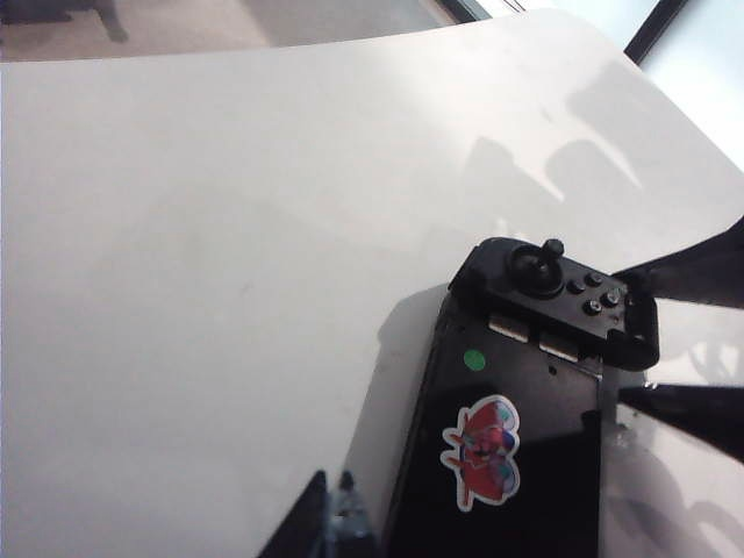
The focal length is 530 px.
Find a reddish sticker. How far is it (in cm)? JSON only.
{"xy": [484, 441], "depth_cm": 21.7}
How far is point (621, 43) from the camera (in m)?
1.40
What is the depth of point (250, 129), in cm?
31.4
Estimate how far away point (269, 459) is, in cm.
21.7
